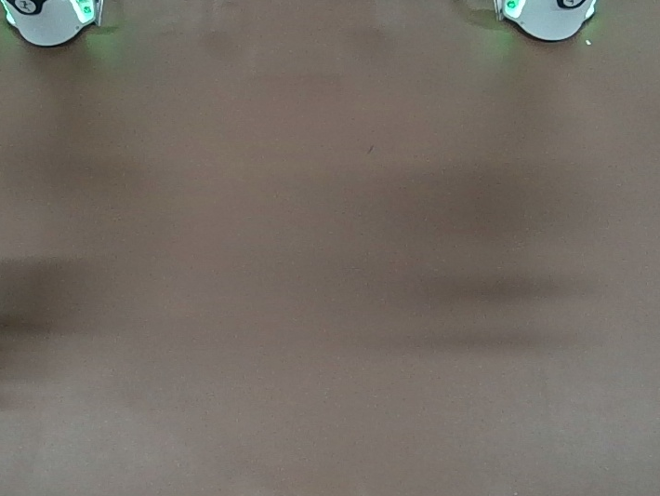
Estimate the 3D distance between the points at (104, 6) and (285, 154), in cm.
54.0
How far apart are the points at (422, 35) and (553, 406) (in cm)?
76.7
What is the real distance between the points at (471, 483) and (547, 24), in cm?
89.1
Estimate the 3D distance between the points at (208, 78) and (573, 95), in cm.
73.4
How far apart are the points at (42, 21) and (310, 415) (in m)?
0.93
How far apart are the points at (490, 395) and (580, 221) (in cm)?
37.2
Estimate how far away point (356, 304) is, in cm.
108.8
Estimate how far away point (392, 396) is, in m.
1.03
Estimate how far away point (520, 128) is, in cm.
120.4
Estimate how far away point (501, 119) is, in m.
1.21
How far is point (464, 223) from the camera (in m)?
1.14
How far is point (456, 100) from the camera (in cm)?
122.3
